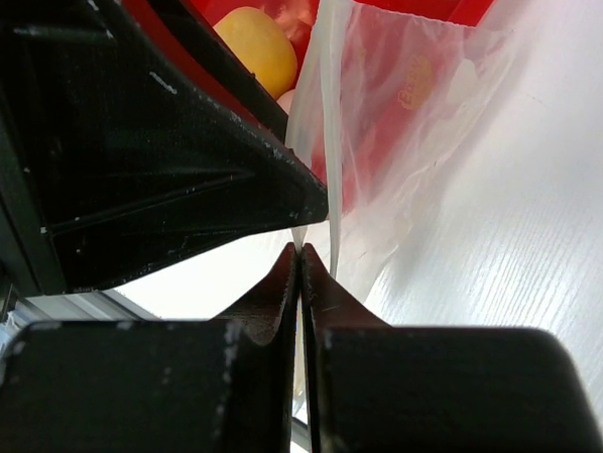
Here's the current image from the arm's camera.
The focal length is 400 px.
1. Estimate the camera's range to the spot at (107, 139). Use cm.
It's 8.6 centimetres away.
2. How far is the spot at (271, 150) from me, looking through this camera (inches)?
Somewhere near 4.1 inches.
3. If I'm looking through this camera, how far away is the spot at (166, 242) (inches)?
About 4.4 inches.
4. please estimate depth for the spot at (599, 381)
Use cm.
Somewhere near 24.8 centimetres.
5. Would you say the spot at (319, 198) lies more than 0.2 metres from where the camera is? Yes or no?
No
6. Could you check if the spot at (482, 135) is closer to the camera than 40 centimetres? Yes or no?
Yes
